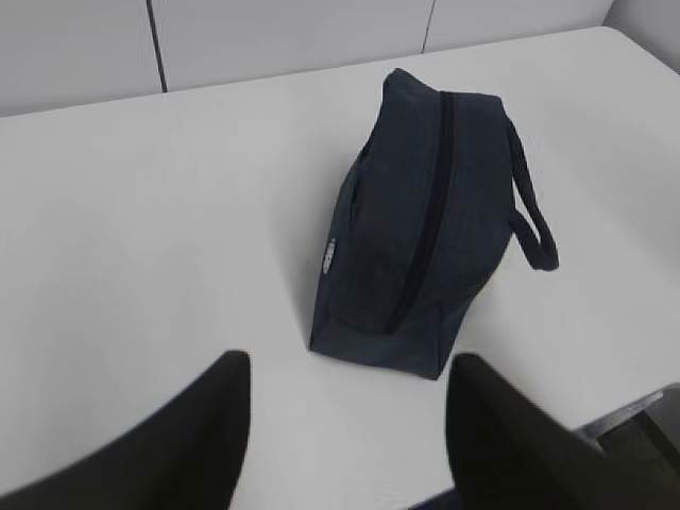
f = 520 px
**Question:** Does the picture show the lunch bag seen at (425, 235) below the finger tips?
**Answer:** No.

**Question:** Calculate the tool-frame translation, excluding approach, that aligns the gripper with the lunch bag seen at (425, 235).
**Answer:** Go 5.3 centimetres to the right and 5.0 centimetres down.

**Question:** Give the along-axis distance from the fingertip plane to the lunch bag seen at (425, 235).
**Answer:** Around 22.2 centimetres forward.

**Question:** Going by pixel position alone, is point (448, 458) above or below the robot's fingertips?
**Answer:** Point (448, 458) appears below the robot's fingertips in the picture.

